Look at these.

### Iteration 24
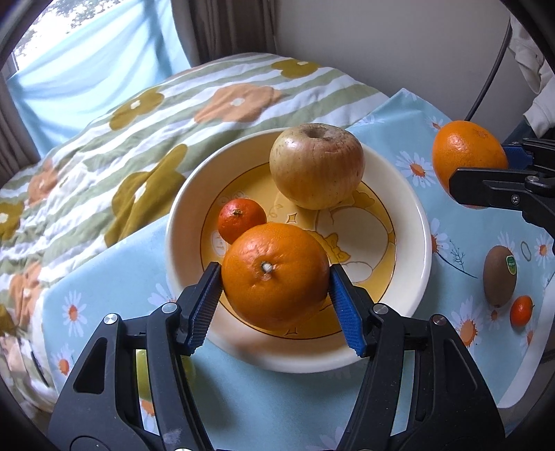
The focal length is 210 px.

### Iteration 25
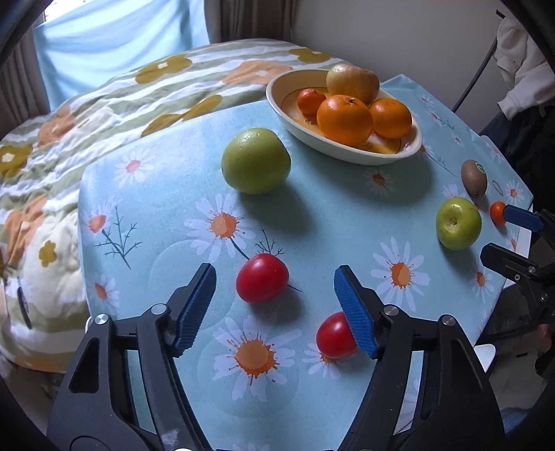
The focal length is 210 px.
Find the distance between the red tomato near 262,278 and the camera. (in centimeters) 12.7 cm
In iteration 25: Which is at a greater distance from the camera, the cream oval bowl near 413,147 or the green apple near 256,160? the cream oval bowl
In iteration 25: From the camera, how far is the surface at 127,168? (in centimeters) 19.1 cm
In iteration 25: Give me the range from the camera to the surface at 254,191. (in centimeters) 16.4 cm
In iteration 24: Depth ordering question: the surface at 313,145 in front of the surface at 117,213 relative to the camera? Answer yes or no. yes
